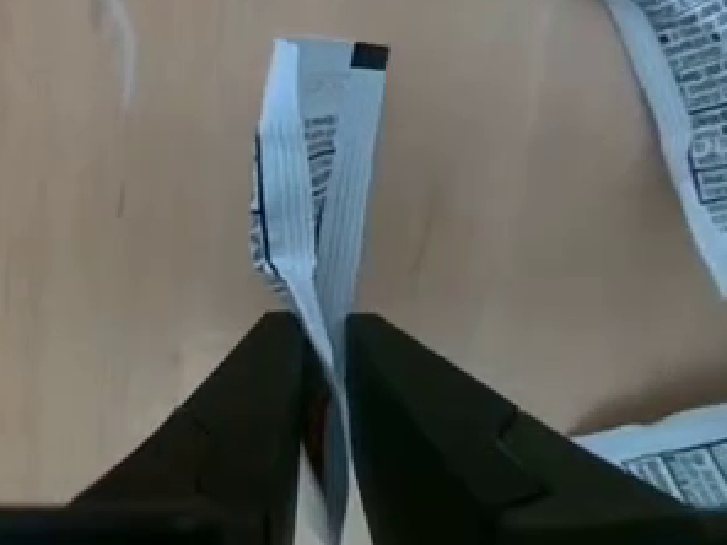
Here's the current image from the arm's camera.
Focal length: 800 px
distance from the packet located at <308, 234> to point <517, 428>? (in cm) 4.1 cm
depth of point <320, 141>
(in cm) 10.5 cm
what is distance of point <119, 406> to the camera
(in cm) 11.9 cm
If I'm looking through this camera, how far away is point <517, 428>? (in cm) 7.6 cm
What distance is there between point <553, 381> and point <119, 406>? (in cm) 6.7 cm
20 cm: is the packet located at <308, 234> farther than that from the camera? nope
